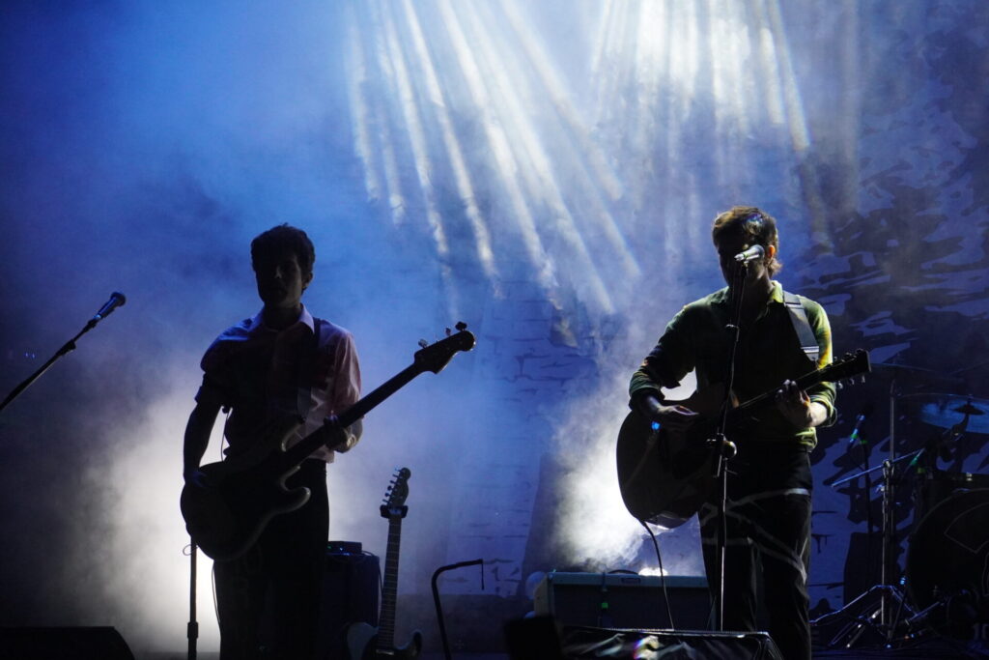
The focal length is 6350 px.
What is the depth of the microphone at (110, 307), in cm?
2060.0
